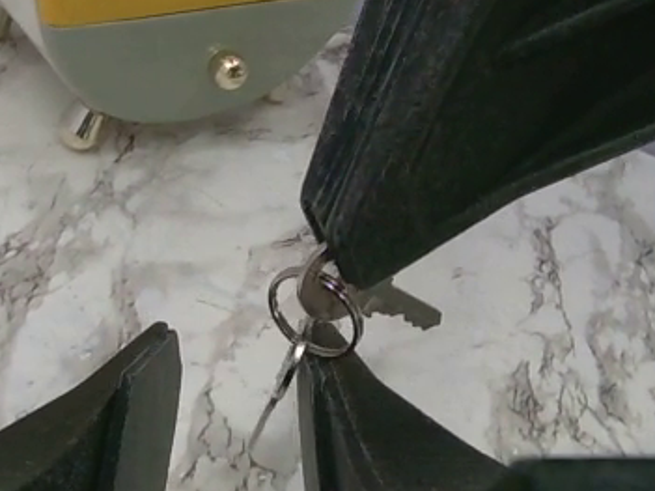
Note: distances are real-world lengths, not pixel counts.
| point-to-point distance the spot at x=629, y=79–the spot at x=191, y=56 | 12.9 inches |
| the spot at x=125, y=198 minus the spot at x=355, y=422 depth | 12.5 inches |
| the spot at x=131, y=4 distance from viewpoint | 14.0 inches |
| the spot at x=13, y=213 camera range | 14.8 inches |
| distance between the spot at x=355, y=422 and the spot at x=13, y=213 | 13.1 inches |
